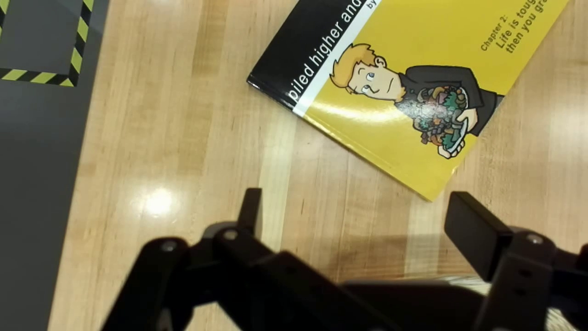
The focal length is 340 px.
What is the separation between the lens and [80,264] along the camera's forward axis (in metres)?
0.320

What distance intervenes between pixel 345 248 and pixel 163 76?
0.237m

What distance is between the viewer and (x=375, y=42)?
0.955 feet

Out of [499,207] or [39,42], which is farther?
[39,42]

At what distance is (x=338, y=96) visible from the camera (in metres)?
0.291

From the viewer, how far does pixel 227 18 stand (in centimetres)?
32.7

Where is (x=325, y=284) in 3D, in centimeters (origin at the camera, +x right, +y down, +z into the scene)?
(0.8, 3.0, 8.5)

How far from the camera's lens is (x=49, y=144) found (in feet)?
4.748

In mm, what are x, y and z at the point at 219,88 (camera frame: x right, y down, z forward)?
(-72, -74, 321)

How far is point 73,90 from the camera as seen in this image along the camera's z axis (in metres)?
1.465

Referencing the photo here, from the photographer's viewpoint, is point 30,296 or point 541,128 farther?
point 30,296

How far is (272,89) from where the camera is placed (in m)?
0.299

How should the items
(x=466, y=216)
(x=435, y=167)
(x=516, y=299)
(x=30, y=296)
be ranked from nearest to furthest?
(x=516, y=299) → (x=466, y=216) → (x=435, y=167) → (x=30, y=296)

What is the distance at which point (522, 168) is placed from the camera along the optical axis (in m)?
0.281

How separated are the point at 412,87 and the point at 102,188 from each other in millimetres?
301

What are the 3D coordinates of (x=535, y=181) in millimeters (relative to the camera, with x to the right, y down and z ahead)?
(199, 13, 279)

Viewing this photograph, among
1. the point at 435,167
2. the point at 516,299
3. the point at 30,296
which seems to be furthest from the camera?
the point at 30,296

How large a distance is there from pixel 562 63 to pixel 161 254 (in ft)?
1.125

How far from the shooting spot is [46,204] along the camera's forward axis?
1.425 metres

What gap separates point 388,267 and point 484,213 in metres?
0.167

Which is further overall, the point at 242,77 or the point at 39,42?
the point at 39,42

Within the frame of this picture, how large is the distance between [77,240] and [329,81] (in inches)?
11.00

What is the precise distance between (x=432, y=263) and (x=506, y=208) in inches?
2.99
